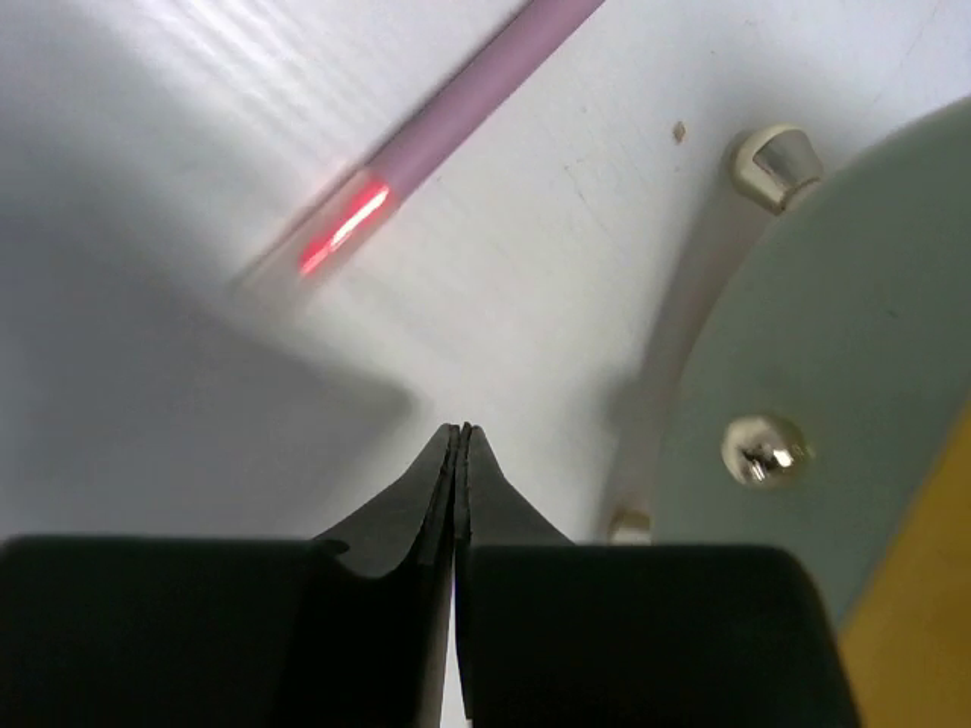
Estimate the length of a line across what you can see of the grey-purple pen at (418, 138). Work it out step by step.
Actual size: about 1.2 cm
Opposite edges: (405, 124), (441, 161)
Size in the image = sqrt((441 - 405)^2 + (161 - 124)^2) = 52 px
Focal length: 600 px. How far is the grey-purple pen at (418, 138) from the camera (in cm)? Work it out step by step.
Distance = focal length * actual size / size in the image = 600 * 1.2 / 52 = 13.8 cm
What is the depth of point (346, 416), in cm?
16.1
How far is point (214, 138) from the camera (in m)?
0.117
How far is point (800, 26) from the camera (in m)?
0.191
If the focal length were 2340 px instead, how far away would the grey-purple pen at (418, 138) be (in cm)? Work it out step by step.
Distance = focal length * actual size / size in the image = 2340 * 1.2 / 52 = 54.0 cm
